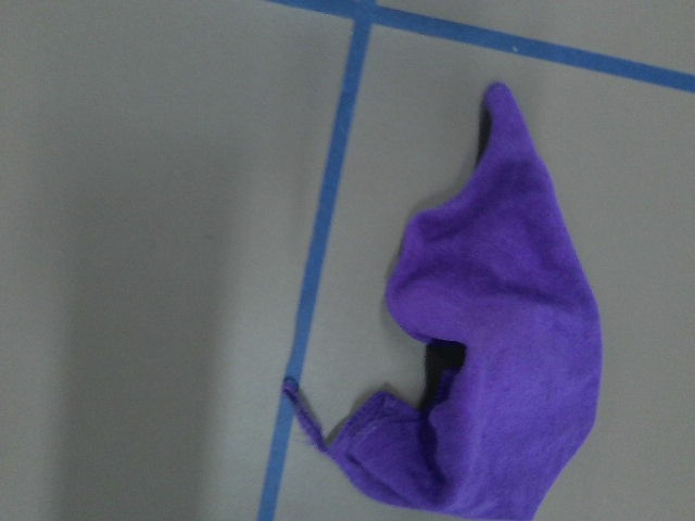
please estimate depth for the spot at [450, 207]
(Unit: centimeters) around 27.9 cm
What is the direct line distance between the spot at [550, 109] and the spot at [477, 436]? (Unit: centimeters) around 18.7 cm
Depth estimate for the spot at [550, 109], please. (Unit: centimeters) around 28.9 cm
How far is it from the spot at [333, 176] over to the spot at [541, 204]? (Unit: centimeters) around 11.7 cm
Checking: how far is the spot at [559, 97] from the spot at [450, 207]? (Unit: centimeters) around 9.2 cm
Distance of the spot at [559, 97] from the lens? (Unit: centimeters) around 28.9 cm
The spot at [333, 176] is it farther from camera than the spot at [477, 436]? yes
